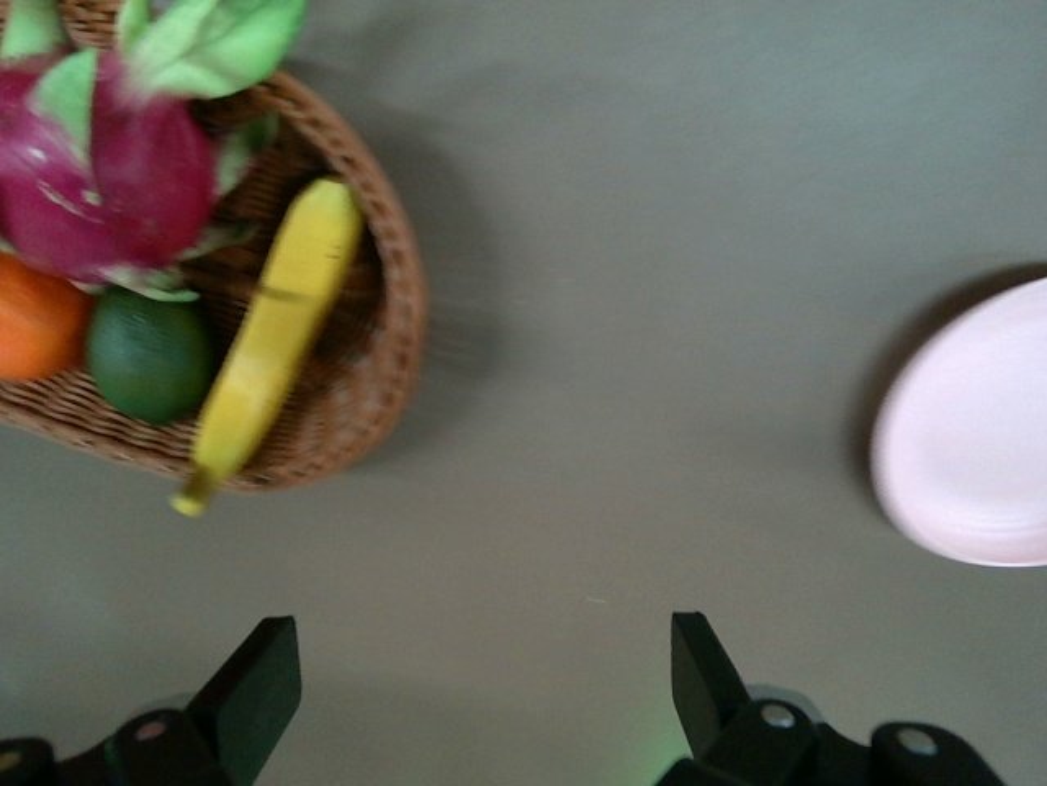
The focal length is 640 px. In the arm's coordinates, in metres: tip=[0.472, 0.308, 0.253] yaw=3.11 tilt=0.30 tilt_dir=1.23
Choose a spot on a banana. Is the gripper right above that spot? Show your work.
Banana: pixel (321, 230)
Going straight down, the gripper lands at: (543, 332)
Gap right in the picture ≈ -0.104 m
Gap up in the picture ≈ 0.074 m
Picture right, in the arm's axes = (cos(yaw), sin(yaw)) = (cos(3.11), sin(3.11)) = (-1.000, 0.032)
Picture up, in the arm's axes = (-sin(yaw), cos(yaw)) = (-0.032, -1.000)
Move = gap right × picture right + gap up × picture up = -0.104 × (-1.000, 0.032) + 0.074 × (-0.032, -1.000) = (0.102, -0.077) m
New position = tip + move = (0.472, 0.308) + (0.102, -0.077) = (0.574, 0.231) m
Length of the move = √(0.102² + (-0.077)²) = 0.128 m
Lined up (within 0.02 m)? 0.128 ≥ 0.02, so no
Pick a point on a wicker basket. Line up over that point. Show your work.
Wicker basket: pixel (357, 380)
Going straight down, the gripper lands at: (543, 332)
Gap right in the picture ≈ -0.107 m
Gap up in the picture ≈ -0.018 m
Picture right, in the arm's axes = (cos(yaw), sin(yaw)) = (cos(3.11), sin(3.11)) = (-1.000, 0.032)
Picture up, in the arm's axes = (-sin(yaw), cos(yaw)) = (-0.032, -1.000)
Move = gap right × picture right + gap up × picture up = -0.107 × (-1.000, 0.032) + (-0.018) × (-0.032, -1.000) = (0.108, 0.015) m
New position = tip + move = (0.472, 0.308) + (0.108, 0.015) = (0.580, 0.323) m
Length of the move = √(0.108² + 0.015²) = 0.109 m
Lined up already (within 0.02 m)? 0.109 ≥ 0.02, so no
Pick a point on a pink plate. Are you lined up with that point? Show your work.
Pink plate: pixel (961, 424)
Going straight down, the gripper lands at: (543, 332)
Gap right in the picture ≈ 0.260 m
Gap up in the picture ≈ -0.055 m
Picture right, in the arm's axes = (cos(yaw), sin(yaw)) = (cos(3.11), sin(3.11)) = (-1.000, 0.032)
Picture up, in the arm's axes = (-sin(yaw), cos(yaw)) = (-0.032, -1.000)
Move = gap right × picture right + gap up × picture up = 0.260 × (-1.000, 0.032) + (-0.055) × (-0.032, -1.000) = (-0.258, 0.063) m
New position = tip + move = (0.472, 0.308) + (-0.258, 0.063) = (0.214, 0.371) m
Length of the move = √((-0.258)² + 0.063²) = 0.266 m
Lined up (within 0.02 m)? 0.266 ≥ 0.02, so no
